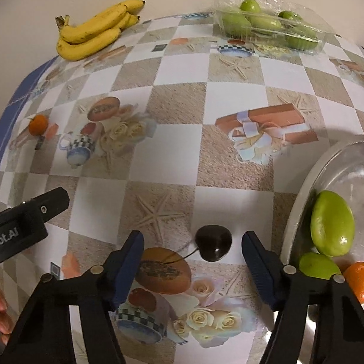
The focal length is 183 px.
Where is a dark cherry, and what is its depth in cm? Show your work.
Pixel: (214, 247)
Edge pixels: (194, 240), (231, 246)
Span in pixels = √((231 - 194)² + (246 - 240)²) = 37 px
Actual span ≈ 2.7 cm
Distance from the camera = focal length × actual span / span in pixels = 183 × 2.7 / 37 = 13.4 cm
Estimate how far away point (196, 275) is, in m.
0.136
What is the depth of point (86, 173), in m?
0.180
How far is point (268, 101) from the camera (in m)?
0.167
